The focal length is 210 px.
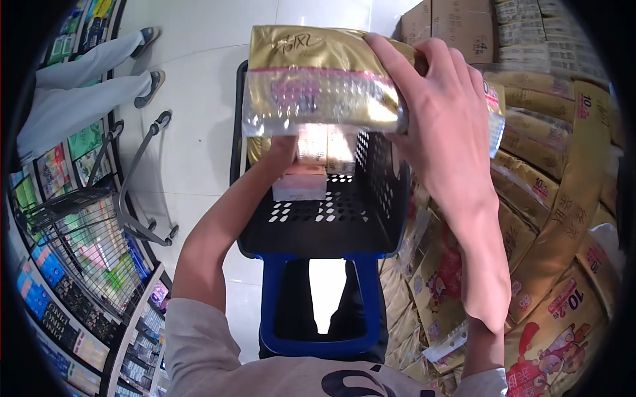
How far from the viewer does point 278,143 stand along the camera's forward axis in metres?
0.386

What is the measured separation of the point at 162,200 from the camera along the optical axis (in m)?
1.054

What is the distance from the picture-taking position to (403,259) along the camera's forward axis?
0.671 metres

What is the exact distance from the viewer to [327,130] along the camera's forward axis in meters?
0.587

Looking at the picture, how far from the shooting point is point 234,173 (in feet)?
1.344

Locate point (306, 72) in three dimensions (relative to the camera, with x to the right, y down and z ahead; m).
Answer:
(-0.010, -0.095, 0.127)

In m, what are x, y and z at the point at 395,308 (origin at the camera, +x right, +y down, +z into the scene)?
(0.299, 0.423, 0.697)

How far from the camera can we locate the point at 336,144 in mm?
610

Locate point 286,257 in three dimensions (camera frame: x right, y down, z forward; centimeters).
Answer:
(-8.0, 13.1, 46.5)

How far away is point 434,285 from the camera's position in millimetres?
469

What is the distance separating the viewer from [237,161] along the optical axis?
41.6 cm

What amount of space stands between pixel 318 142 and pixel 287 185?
6.28 inches

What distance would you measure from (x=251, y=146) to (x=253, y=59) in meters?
0.358

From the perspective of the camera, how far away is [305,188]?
0.582 meters
